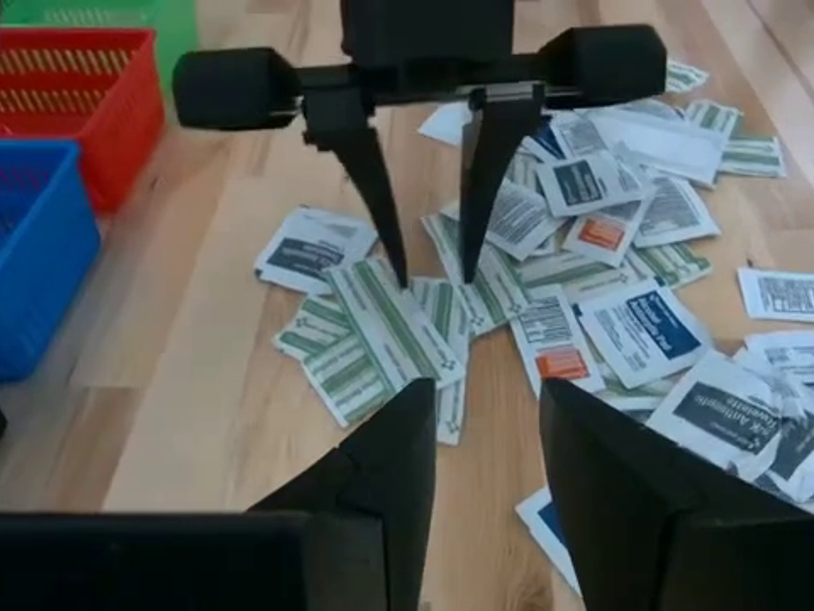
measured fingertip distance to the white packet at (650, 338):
17.4 cm
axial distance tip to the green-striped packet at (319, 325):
15.1 cm
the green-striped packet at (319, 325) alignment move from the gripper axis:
6.9 cm to the left, 4.2 cm down
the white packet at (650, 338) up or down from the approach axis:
down
